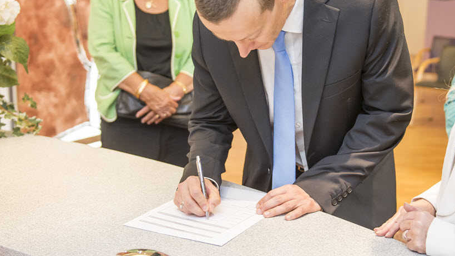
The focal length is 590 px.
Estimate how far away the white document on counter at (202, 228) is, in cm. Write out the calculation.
Edge pixels: (133, 228), (261, 191)
Actual span ≈ 33.3 cm
Span in pixels = √((261 − 133)² + (228 − 191)²) = 133 px
Depth = focal length × actual span / span in pixels = 590 × 33.3 / 133 = 147.7 cm
